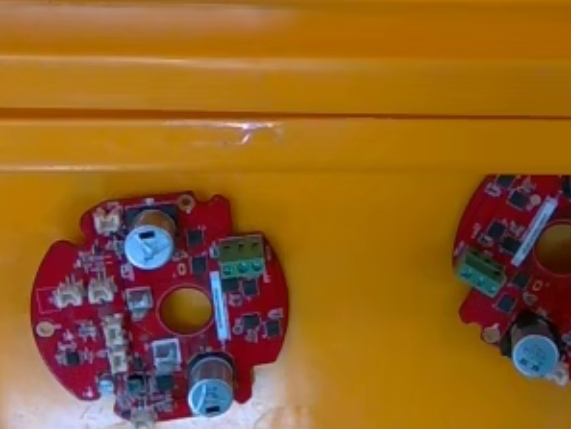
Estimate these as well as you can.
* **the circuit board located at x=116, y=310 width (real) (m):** 0.094
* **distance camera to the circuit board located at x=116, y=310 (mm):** 275
